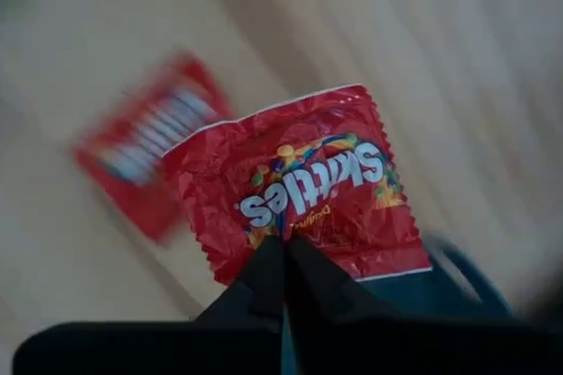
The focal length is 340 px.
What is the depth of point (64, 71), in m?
0.17
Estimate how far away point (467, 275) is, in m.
0.23
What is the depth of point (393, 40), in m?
0.20
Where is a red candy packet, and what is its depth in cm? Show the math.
Pixel: (284, 172)
Edges: (196, 234), (396, 174)
Apparent size = sqrt((396 - 196)^2 + (234 - 174)^2) = 209 px
Actual size: about 7.2 cm
Distance from the camera = focal length * actual size / apparent size = 340 * 7.2 / 209 = 11.7 cm
